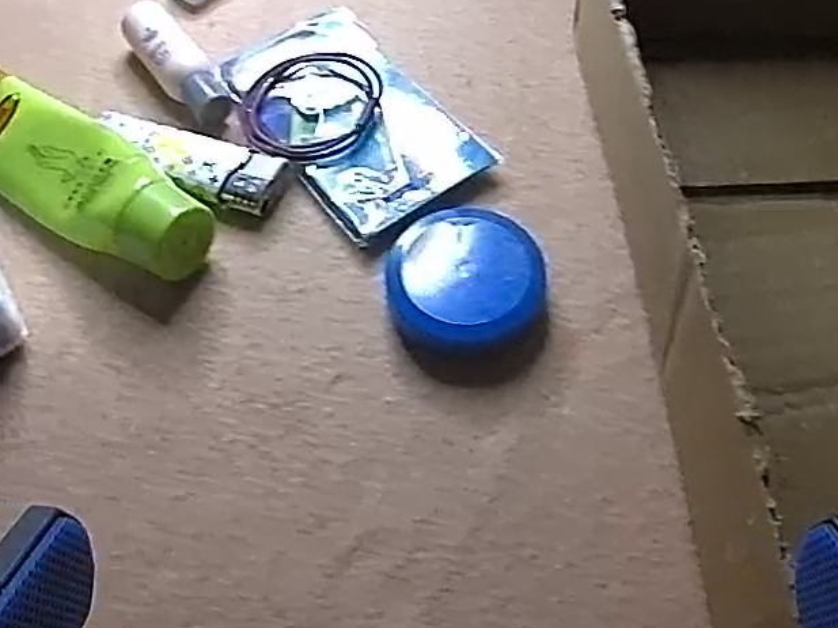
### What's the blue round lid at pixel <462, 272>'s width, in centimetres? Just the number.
4.9

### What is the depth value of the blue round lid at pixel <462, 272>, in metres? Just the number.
0.259

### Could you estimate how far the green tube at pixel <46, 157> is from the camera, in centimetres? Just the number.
28.9

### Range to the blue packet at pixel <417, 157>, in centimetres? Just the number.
29.4

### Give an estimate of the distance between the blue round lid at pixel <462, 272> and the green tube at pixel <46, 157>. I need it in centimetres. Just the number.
16.4

